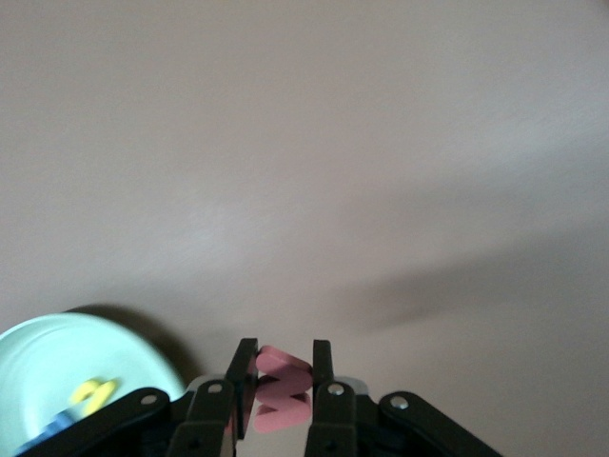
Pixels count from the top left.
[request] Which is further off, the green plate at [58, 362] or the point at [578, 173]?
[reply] The green plate at [58, 362]
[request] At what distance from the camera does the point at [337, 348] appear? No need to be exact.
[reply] ~0.29 m
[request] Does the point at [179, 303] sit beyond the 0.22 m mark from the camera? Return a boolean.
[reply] True
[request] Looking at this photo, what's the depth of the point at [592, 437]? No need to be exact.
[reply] ~0.27 m
